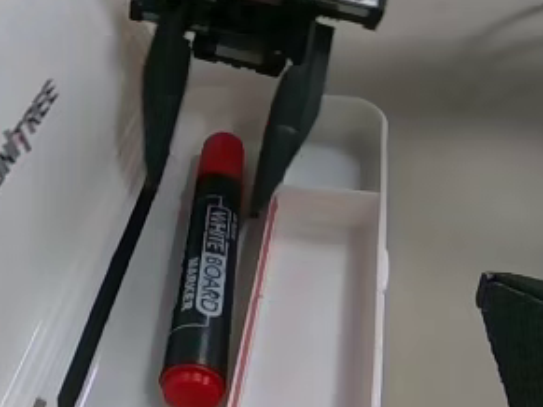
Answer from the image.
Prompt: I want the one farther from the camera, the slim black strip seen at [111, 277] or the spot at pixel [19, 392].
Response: The slim black strip seen at [111, 277].

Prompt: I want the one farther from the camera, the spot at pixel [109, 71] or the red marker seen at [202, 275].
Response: The spot at pixel [109, 71].

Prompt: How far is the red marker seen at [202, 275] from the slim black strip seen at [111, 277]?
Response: 3.5 centimetres.

